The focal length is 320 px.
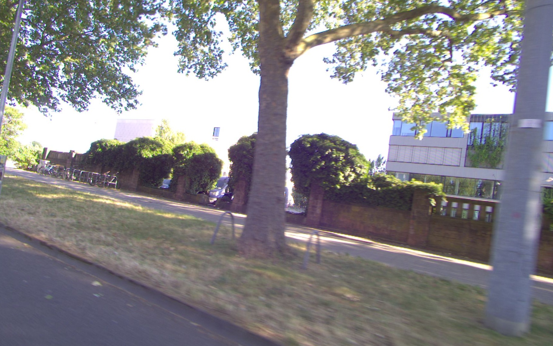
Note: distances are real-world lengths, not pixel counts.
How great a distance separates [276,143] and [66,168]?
23669mm

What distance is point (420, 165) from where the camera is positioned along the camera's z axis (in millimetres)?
45376

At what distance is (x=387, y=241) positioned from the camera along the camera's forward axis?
13.8 m

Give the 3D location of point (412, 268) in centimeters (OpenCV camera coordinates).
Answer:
(353, 240, 821)

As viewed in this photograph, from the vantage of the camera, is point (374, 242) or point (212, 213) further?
point (212, 213)

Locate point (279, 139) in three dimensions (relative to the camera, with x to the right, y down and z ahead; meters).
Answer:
(0.05, -0.67, 6.68)

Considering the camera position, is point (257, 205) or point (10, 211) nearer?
point (257, 205)

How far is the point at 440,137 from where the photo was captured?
1756 inches

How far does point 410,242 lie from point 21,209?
1342cm

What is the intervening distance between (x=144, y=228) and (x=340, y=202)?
9681mm

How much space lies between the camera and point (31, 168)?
30491mm

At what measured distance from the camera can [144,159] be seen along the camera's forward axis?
73.5 feet

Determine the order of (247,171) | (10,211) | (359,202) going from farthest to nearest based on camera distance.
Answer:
(247,171) → (359,202) → (10,211)

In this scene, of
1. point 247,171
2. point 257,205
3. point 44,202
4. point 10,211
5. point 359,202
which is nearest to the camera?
point 257,205

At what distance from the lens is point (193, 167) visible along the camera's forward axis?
67.1ft

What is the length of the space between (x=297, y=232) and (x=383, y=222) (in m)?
4.20

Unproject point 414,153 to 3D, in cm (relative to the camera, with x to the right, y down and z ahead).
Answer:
(1980, -269, 4604)

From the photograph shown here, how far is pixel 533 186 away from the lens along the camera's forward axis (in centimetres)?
451

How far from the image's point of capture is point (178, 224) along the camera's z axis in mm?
9502

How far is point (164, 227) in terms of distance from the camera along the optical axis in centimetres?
830

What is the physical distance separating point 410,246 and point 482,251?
2.54 m

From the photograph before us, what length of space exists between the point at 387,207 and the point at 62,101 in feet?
67.5

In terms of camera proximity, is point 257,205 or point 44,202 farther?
point 44,202
